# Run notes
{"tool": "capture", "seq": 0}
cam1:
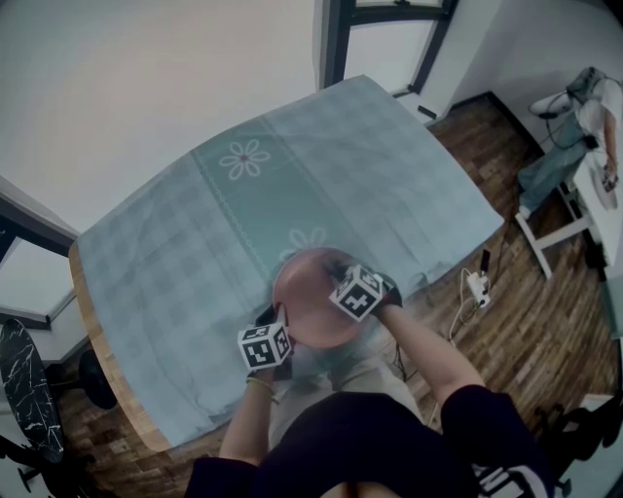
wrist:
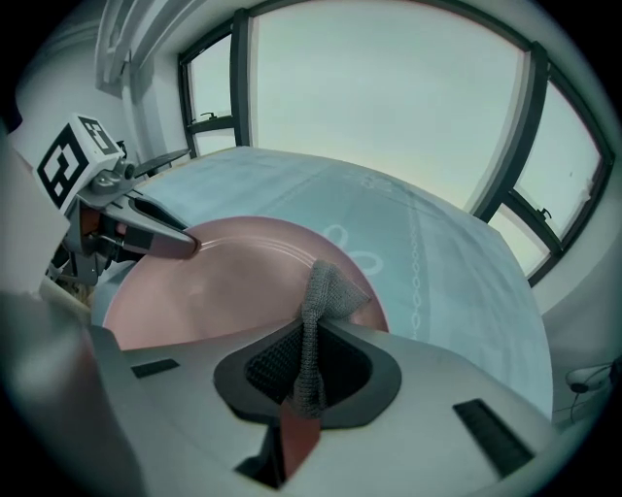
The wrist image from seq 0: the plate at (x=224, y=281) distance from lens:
143 mm
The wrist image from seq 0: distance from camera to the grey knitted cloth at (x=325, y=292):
110 mm
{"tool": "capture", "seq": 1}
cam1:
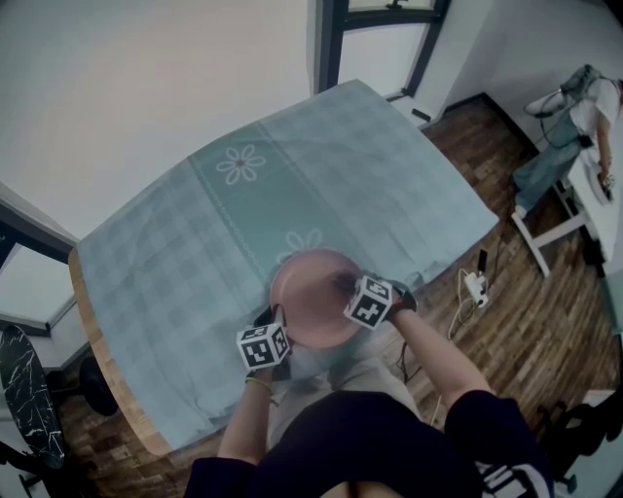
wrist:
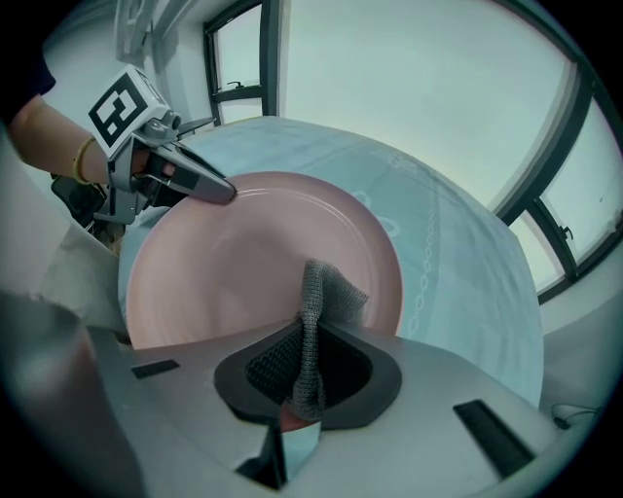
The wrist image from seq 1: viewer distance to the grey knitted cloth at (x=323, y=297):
111 mm
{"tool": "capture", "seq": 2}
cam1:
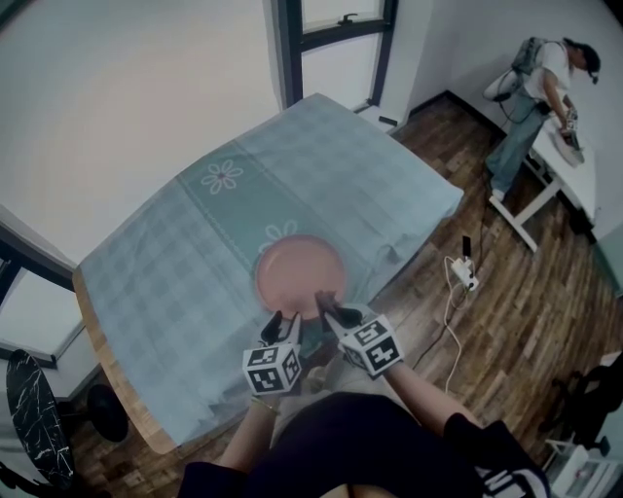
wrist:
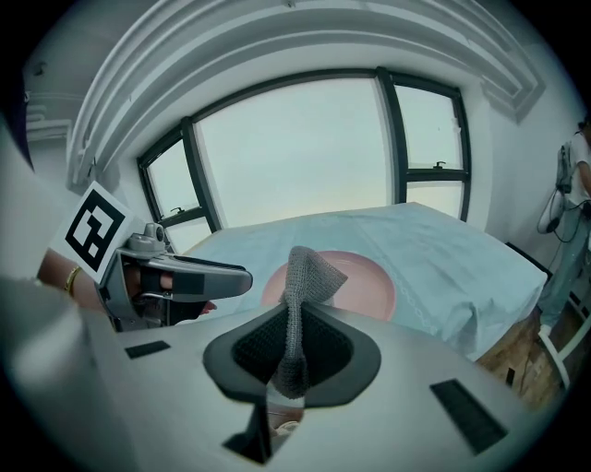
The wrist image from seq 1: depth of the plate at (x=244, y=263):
143 mm
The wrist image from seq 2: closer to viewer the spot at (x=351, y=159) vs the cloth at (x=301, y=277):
the cloth at (x=301, y=277)
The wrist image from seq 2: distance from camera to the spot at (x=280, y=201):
1203 mm
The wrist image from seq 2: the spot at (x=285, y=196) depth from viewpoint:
1183 mm
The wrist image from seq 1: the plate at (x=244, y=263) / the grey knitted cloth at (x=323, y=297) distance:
87 mm
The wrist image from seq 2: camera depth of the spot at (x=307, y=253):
115 mm
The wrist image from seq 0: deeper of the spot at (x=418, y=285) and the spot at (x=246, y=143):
the spot at (x=246, y=143)
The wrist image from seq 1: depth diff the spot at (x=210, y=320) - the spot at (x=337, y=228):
-60 mm
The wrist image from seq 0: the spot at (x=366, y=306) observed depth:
123 mm
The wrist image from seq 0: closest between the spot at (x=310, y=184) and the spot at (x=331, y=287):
the spot at (x=331, y=287)
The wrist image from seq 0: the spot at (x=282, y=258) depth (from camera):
162 mm
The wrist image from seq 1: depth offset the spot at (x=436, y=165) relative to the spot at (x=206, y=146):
277 mm
